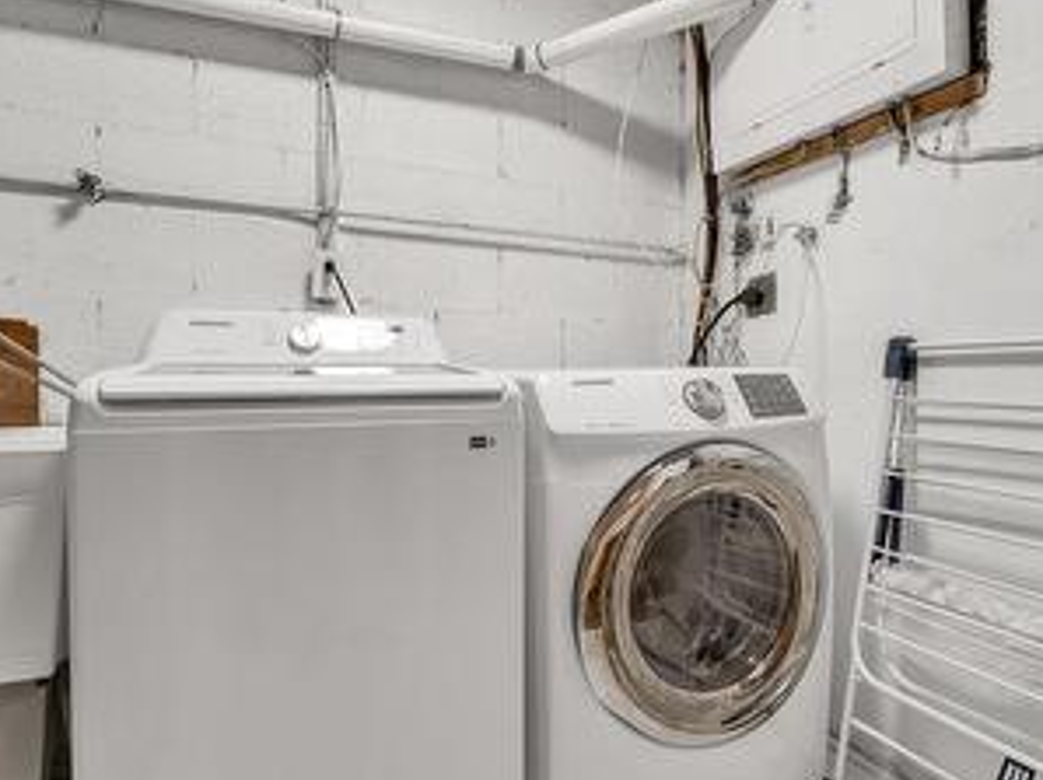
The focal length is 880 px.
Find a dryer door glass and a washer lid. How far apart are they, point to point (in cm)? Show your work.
Dryer door glass: at (701, 592), depth ~ 176.5 cm
Washer lid: at (295, 383), depth ~ 128.6 cm
Difference across the image ~ 78.1 cm
Depth difference = 176.5 - 128.6 = 47.9 cm
Total distance = sqrt(difference across the image**2 + depth difference**2) = sqrt(78.1**2 + 47.9**2) = 91.6 cm
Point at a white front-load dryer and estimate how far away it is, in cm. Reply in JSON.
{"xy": [670, 606], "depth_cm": 171.3}
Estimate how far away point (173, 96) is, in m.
1.92
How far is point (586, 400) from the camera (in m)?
1.54
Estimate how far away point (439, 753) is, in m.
1.40
